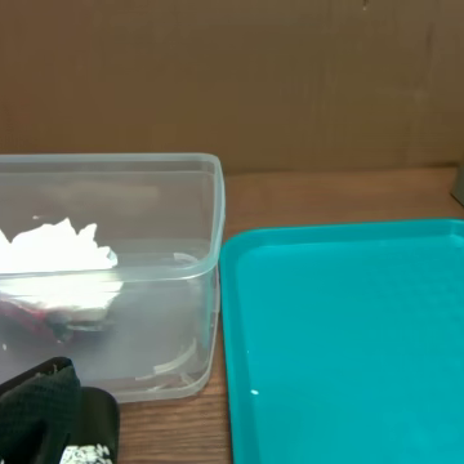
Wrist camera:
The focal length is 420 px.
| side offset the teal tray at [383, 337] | right 3 in |
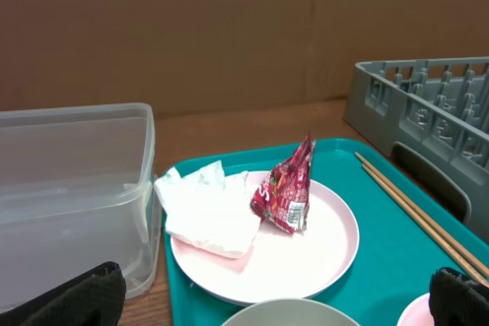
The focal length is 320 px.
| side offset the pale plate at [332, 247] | right 2 in |
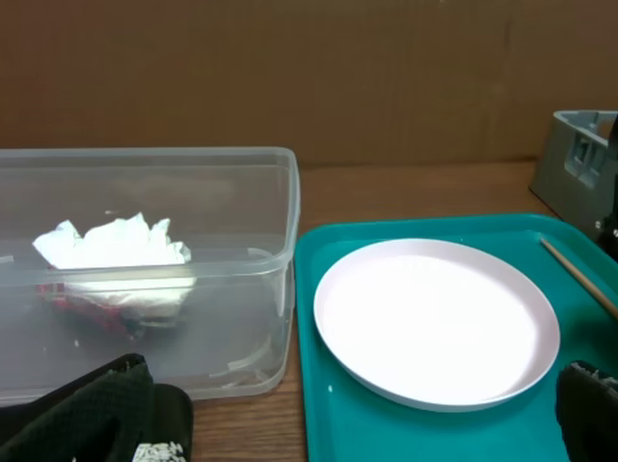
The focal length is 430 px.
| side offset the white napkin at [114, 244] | left 7 in |
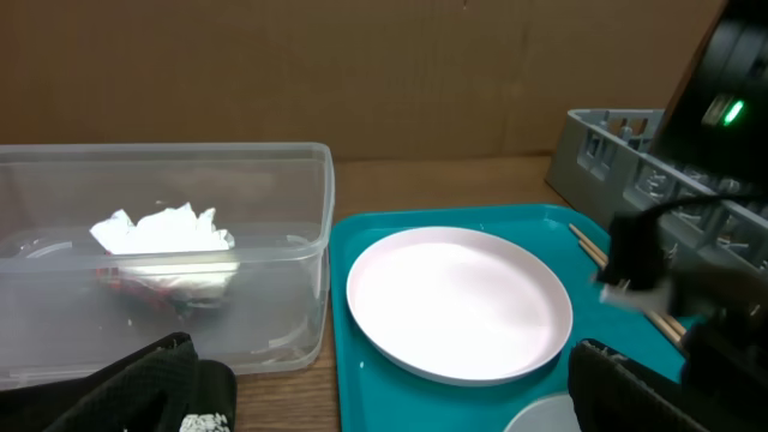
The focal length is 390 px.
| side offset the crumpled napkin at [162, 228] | left 7 in |
